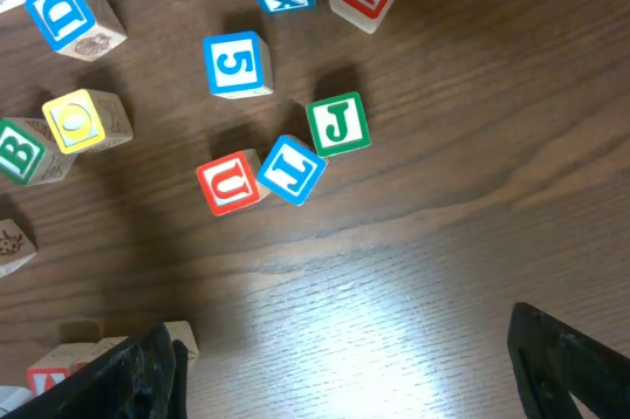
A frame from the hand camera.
The block at x=336, y=115 within 30 cm of the fingers' ends? Answer in JSON. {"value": true}
